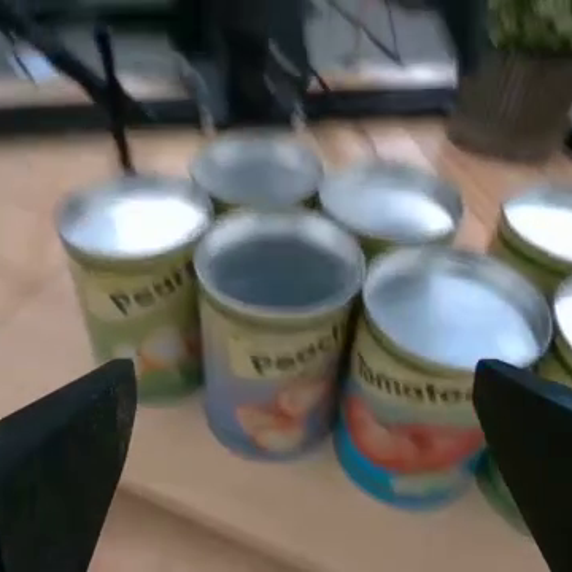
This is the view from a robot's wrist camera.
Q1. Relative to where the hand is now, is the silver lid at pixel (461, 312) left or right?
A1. right

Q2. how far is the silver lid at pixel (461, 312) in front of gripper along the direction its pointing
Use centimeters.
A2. 7.6 centimeters

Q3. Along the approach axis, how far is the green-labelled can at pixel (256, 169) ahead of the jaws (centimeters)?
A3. 16.9 centimeters

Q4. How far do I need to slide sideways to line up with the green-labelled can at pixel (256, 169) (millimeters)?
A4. 15 millimeters left

